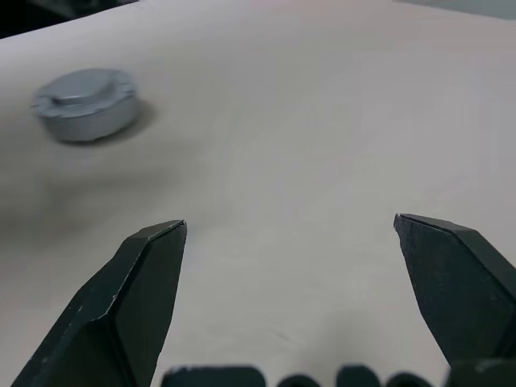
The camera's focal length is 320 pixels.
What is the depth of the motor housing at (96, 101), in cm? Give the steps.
Physical span ≈ 9.0 cm
Endpoints: (41, 121), (134, 88)
Span in the image = sqrt((134 - 41)^2 + (121 - 88)^2) = 99 px
Distance from the camera = focal length * physical span / span in the image = 320 * 9.0 / 99 = 29.1 cm
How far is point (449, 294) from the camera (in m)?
0.076
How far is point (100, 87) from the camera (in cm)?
29.3
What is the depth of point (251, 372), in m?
0.053
